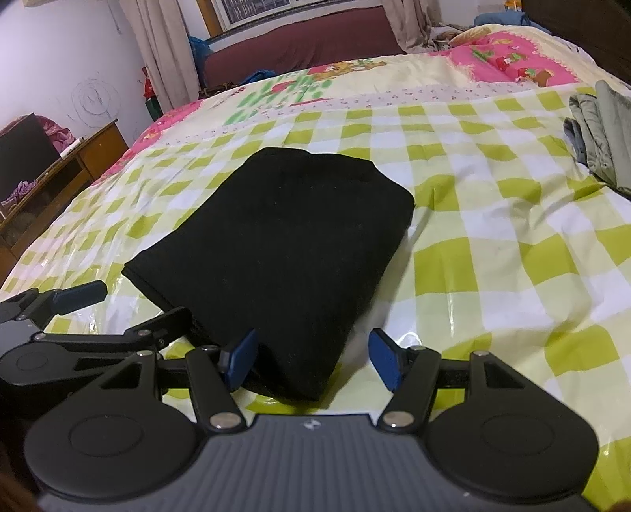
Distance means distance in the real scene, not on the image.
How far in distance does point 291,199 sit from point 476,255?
6.72 inches

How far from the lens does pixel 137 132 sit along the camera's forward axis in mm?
1959

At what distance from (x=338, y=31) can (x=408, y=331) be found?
2.132 m

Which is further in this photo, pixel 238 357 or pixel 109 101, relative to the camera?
pixel 109 101

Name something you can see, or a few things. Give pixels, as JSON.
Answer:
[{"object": "wooden cabinet", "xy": [59, 173]}]

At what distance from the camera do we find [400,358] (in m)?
0.095

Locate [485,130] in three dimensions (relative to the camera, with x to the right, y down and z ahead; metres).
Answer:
(0.279, -0.218, 0.373)

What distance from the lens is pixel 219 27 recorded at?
175.8 centimetres

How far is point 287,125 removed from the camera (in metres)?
0.543

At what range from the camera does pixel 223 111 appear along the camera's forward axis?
33.41 inches

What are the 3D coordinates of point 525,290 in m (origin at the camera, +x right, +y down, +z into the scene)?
(0.170, 0.019, 0.189)

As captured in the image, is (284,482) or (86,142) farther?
(86,142)

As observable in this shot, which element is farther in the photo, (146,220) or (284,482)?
(146,220)

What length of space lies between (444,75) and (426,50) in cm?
125.9

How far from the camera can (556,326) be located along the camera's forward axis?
0.150m

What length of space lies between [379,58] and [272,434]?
4.096 ft

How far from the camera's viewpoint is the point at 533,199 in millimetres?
241

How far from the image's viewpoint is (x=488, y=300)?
7.62 inches
